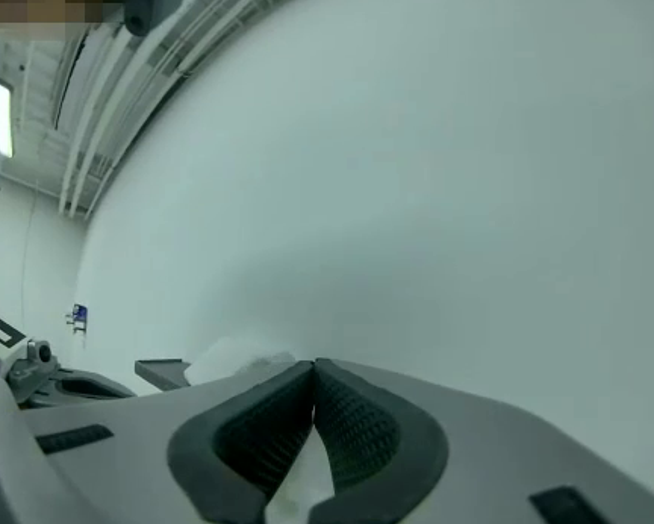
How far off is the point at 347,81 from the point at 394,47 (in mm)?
105

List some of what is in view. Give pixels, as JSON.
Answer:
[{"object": "white scrap", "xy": [288, 502]}]

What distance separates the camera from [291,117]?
0.377 meters

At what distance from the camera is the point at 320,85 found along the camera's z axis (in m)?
0.362

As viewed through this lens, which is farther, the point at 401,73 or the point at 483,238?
the point at 401,73

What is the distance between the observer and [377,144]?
0.892ft

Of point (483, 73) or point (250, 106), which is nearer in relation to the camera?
point (483, 73)

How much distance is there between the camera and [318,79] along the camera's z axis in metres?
0.368

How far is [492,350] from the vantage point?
0.561 feet

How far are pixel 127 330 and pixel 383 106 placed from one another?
2.981ft

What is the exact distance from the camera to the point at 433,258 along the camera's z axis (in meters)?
0.213

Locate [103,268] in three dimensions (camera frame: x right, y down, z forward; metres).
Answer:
(-1.312, 0.061, 1.014)

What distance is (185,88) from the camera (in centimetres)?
103.2

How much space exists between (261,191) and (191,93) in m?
1.082

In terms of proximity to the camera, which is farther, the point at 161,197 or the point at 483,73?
the point at 161,197

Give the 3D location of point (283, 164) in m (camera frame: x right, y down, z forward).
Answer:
(-0.071, -0.161, 0.353)

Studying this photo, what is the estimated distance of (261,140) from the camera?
0.408 metres

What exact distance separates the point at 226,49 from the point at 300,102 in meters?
1.053
